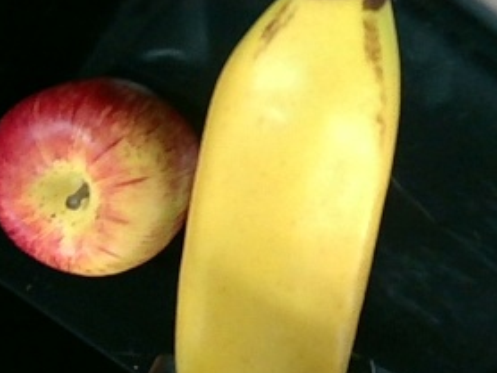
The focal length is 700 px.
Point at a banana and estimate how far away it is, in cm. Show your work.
Location: (297, 143)
Edge pixels: (182, 250), (367, 276)
Span in pixels = √((367 − 182)² + (276 − 250)²) = 187 px
Actual span ≈ 3.7 cm
Depth = focal length × actual span / span in pixels = 700 × 3.7 / 187 = 13.9 cm
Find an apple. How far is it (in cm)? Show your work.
Location: (92, 161)
Edge pixels: (68, 272), (107, 78)
Span in pixels = √((107 − 68)² + (272 − 78)²) = 198 px
Actual span ≈ 7.0 cm
Depth = focal length × actual span / span in pixels = 700 × 7.0 / 198 = 24.7 cm
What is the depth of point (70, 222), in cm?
23.9
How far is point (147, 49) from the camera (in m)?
0.29
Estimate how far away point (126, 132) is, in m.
0.23
